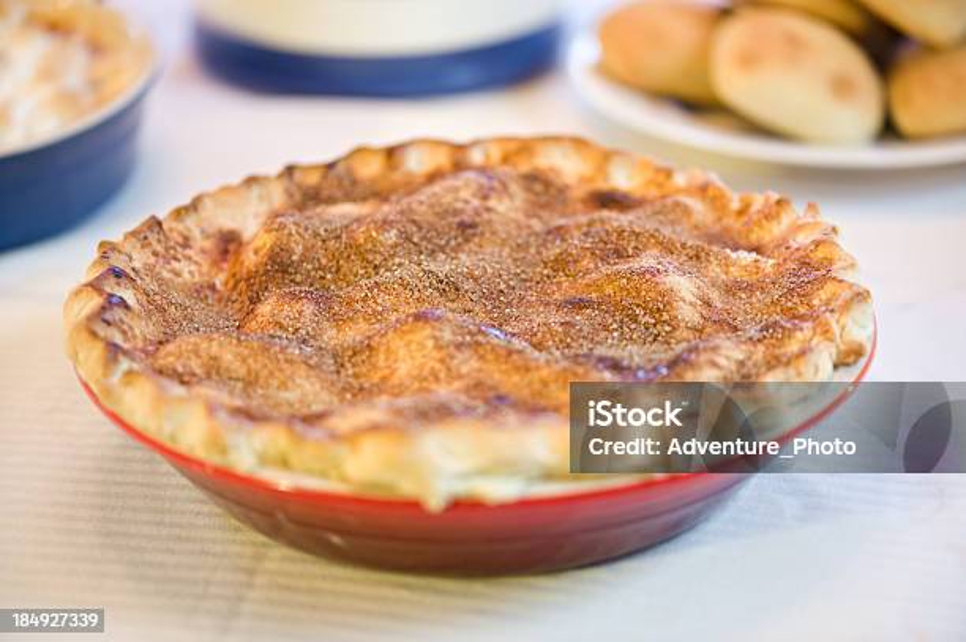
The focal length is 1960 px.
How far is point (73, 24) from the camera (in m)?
0.92
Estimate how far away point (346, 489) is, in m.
0.56
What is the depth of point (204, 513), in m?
0.64
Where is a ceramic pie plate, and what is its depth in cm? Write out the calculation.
Location: (472, 526)
Edges: (125, 431), (845, 399)
Size in pixels = √((845 - 125)² + (431 - 399)²) = 721 px
Actual size ≈ 21.4 cm
Distance from the camera = focal length · actual size / size in pixels = 1960 · 21.4 / 721 = 58.2 cm
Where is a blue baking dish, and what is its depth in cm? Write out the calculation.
Location: (376, 70)
Edges: (209, 67), (550, 67)
Size in pixels = 550 - 209 = 341 px
Actual size ≈ 17.2 cm
Distance from the camera = focal length · actual size / size in pixels = 1960 · 17.2 / 341 = 98.9 cm
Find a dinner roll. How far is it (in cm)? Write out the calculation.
Location: (796, 76)
Edges: (714, 37), (883, 117)
Size in pixels = √((883 - 714)² + (117 - 37)²) = 187 px
Actual size ≈ 8.2 cm
Distance from the camera = focal length · actual size / size in pixels = 1960 · 8.2 / 187 = 85.9 cm
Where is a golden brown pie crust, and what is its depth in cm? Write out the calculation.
Location: (450, 308)
Edges: (71, 346), (848, 270)
Size in pixels = √((848 - 71)² + (346 - 270)²) = 781 px
Actual size ≈ 25.5 cm
Distance from the camera = focal length · actual size / size in pixels = 1960 · 25.5 / 781 = 64.0 cm
